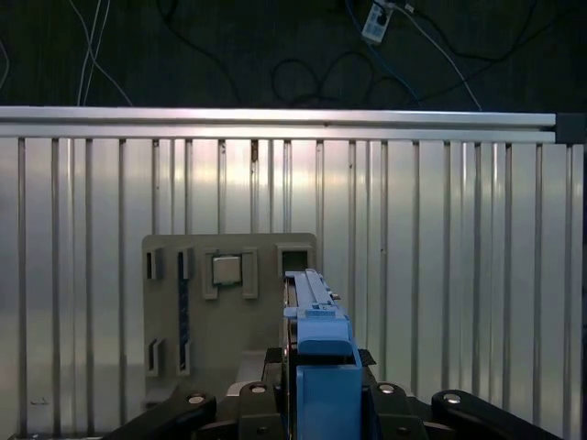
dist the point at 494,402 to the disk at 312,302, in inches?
17.0

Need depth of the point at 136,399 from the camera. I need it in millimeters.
439

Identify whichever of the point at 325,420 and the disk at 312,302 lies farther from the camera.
disk at 312,302

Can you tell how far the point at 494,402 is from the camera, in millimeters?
455

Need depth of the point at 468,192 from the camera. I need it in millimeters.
454

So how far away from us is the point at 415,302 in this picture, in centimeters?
45.2

